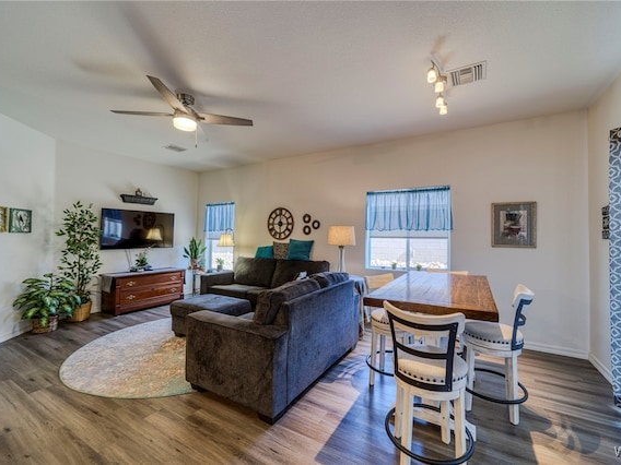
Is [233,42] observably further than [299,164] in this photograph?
No

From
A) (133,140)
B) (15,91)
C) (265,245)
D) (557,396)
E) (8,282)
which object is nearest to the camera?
(557,396)

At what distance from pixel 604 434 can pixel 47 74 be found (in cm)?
561

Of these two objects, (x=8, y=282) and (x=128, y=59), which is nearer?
(x=128, y=59)

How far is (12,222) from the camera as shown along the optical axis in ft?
12.2

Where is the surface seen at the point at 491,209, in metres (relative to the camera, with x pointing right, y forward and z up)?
(2.51, 3.43, 0.33)

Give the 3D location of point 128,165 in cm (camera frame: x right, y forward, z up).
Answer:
(-360, 542, 134)

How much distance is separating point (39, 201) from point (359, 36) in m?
5.02

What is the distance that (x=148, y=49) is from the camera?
2277 millimetres

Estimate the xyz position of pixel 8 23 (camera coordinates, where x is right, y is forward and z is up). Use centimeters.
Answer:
(-222, 207, 155)

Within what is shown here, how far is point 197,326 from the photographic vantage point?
7.66 feet

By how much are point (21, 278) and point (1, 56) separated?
9.69ft

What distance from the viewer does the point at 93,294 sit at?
4.91 m

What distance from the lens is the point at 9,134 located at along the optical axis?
365 cm

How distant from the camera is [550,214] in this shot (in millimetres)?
3079

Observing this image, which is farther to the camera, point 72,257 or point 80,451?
point 72,257

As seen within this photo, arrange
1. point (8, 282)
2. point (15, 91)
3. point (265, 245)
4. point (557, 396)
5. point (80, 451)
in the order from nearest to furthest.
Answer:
point (80, 451)
point (557, 396)
point (15, 91)
point (8, 282)
point (265, 245)

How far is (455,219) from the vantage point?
368cm

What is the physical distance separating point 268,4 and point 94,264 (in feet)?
16.6

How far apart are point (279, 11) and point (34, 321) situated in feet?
16.3

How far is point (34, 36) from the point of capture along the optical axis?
2169 millimetres

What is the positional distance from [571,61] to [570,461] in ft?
10.2

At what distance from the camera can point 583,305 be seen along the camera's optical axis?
9.44 feet
